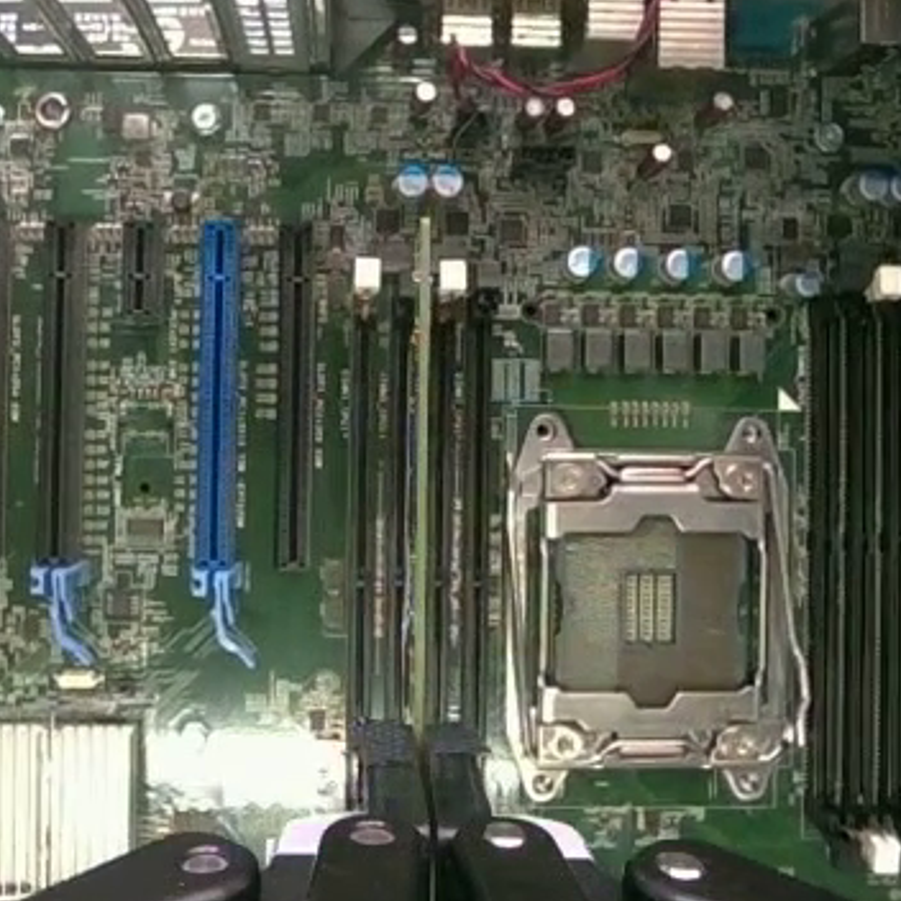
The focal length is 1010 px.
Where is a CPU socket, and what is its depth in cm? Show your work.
Location: (651, 597)
Opposite edges: (656, 454), (656, 766)
Size in pixels = 766 - 454 = 312 px
Physical size ≈ 8.3 cm
Distance = focal length × physical size / size in pixels = 1010 × 8.3 / 312 = 26.9 cm
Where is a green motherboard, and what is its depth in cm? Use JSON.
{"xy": [438, 293], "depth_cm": 25.9}
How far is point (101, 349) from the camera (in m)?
0.269
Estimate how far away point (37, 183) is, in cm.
27.0
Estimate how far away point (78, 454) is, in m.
0.267
